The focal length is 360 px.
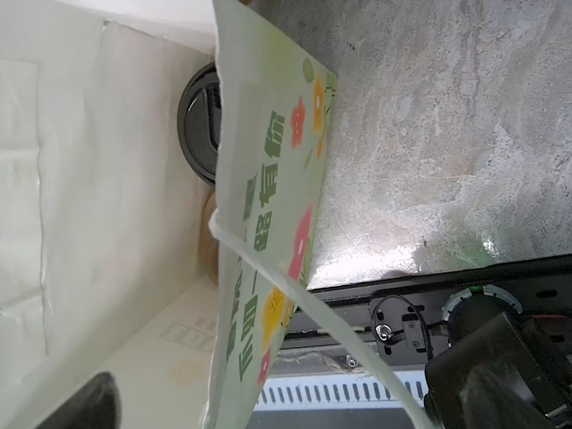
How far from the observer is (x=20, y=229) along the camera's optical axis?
0.180m

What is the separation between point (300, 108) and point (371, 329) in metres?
0.240

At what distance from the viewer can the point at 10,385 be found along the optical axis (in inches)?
7.43

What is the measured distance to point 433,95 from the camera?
32.2 cm

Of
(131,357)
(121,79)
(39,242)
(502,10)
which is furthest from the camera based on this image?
(502,10)

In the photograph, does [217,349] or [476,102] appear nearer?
[217,349]

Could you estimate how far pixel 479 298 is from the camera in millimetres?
329

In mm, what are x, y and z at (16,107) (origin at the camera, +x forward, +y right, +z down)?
(165, -127, -47)

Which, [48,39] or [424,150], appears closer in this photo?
[48,39]

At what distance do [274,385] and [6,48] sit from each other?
38.2 centimetres

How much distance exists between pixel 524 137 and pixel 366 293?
198 mm

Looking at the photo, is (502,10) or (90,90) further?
(502,10)

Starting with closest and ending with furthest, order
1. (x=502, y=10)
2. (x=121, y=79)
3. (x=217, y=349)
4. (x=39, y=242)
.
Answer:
1. (x=217, y=349)
2. (x=39, y=242)
3. (x=121, y=79)
4. (x=502, y=10)

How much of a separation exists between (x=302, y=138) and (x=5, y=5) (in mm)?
153

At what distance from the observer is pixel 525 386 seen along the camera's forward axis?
0.221 m

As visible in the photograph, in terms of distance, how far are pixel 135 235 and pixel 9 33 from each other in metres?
0.142

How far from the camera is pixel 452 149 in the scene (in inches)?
12.89

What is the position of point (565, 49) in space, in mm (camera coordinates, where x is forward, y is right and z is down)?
(289, 231, -128)

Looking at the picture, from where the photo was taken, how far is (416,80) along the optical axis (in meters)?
0.323

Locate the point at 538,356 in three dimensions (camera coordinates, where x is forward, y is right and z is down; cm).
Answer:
(25.1, 17.2, 8.9)

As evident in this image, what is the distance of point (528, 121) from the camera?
0.307 meters

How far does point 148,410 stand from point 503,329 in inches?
9.56

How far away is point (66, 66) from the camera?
0.182m
